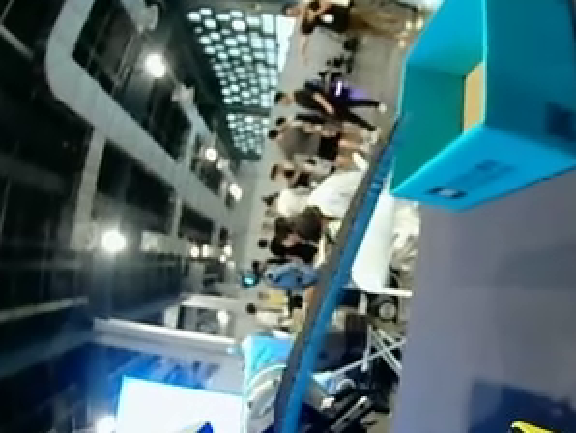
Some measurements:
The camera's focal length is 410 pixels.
**Could you estimate how far point x=221, y=45 is from the camera? Roughly is fine. Write numbers in words.**
Twenty-five feet

**What's the z-distance of point x=298, y=277 from the camera? Roughly is fine. Write numbers in words.**
Twelve feet

**How far into the scene is point x=171, y=87, counting from the camera? Roughly is fine. Write numbers in words.**
Twenty-five feet

**depth check: point x=401, y=161 vs point x=240, y=203, which is farther**
Point x=240, y=203

**What distance is point x=401, y=325 from the camera at? Roughly is fine. Write numbers in words.**
Eleven feet

**Point x=221, y=45 to point x=401, y=161, how far? Roughly is fine. Write numbers in words.**
Twenty-six feet

**Q: distance between point x=171, y=87 and point x=401, y=325? Roughly is fine. Write numbers in words.**
Twenty-two feet

